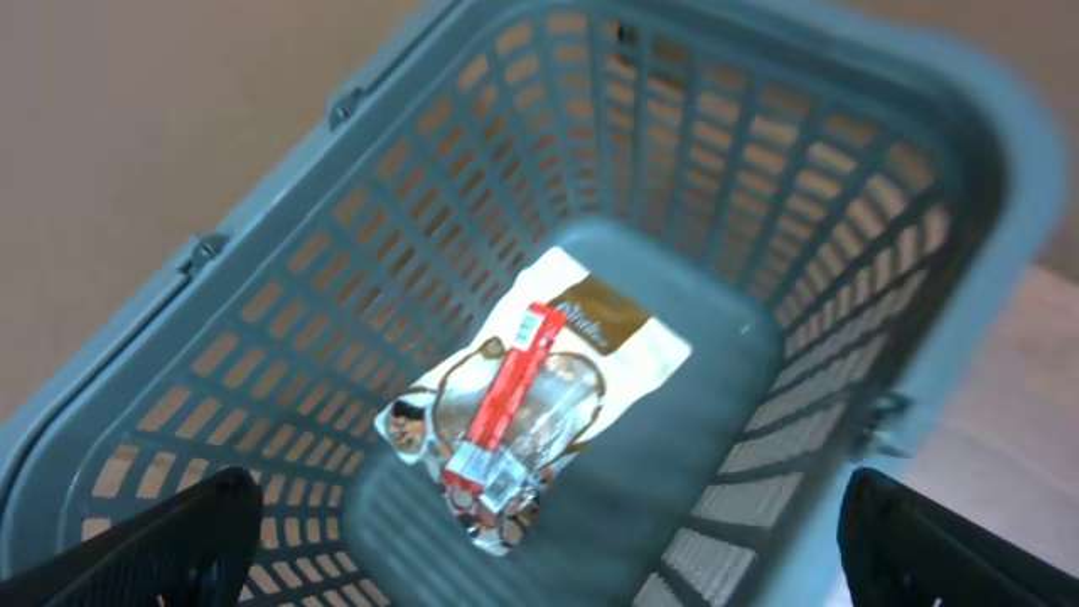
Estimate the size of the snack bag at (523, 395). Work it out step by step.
Real size ≈ 21.6 cm
Edge pixels: (440, 487), (617, 293)
Size in pixels = √((617 − 440)² + (487 − 293)²) = 263 px
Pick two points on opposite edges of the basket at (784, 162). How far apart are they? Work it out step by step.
Real size ≈ 36.7 cm
Edge pixels: (127, 303), (1000, 303)
Size in pixels = 1000 − 127 = 873 px
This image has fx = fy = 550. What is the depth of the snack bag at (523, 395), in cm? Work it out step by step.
Distance from the camera = focal length × real size ÷ size in pixels = 550 × 21.6 ÷ 263 = 45.2 cm
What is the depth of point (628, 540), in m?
0.410
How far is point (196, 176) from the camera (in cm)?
38.9
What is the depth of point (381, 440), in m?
0.456
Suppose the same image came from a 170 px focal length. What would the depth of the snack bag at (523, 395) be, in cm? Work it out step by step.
Distance from the camera = focal length × real size ÷ size in pixels = 170 × 21.6 ÷ 263 = 14.0 cm
